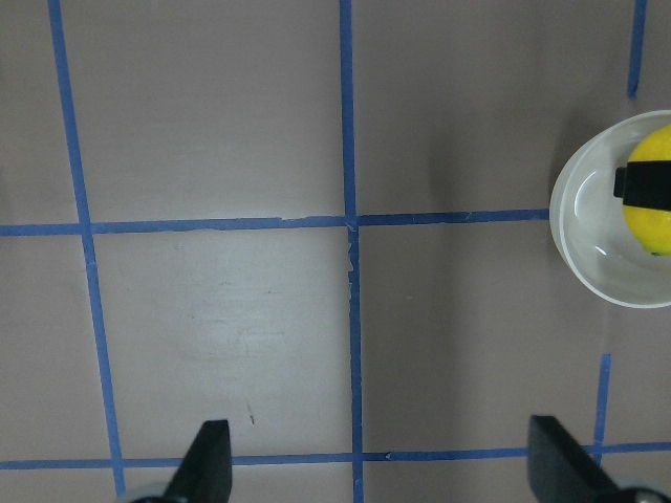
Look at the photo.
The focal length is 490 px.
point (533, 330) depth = 46 cm
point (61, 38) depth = 40 cm
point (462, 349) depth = 46 cm
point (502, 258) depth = 45 cm
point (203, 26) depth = 40 cm
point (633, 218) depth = 38 cm
